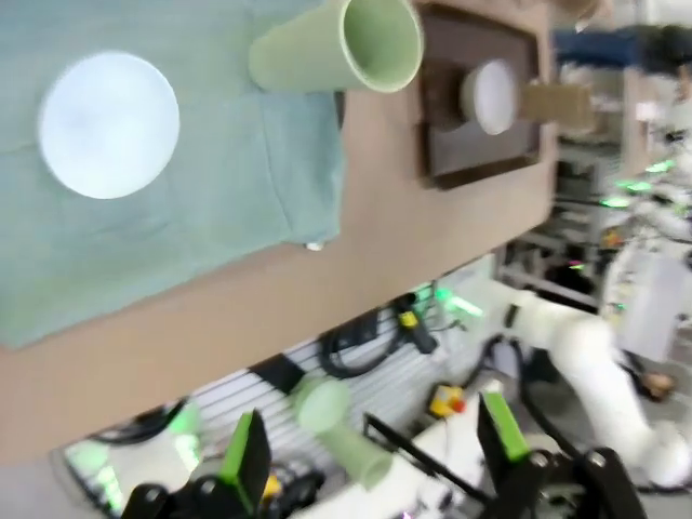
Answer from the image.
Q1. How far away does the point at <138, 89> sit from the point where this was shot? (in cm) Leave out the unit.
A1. 25.2

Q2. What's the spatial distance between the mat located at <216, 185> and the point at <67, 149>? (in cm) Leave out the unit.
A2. 13.4

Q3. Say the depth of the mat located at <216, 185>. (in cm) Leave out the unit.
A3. 32.5

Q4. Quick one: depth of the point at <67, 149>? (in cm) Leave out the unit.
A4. 23.1

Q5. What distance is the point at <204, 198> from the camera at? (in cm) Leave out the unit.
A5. 32.2

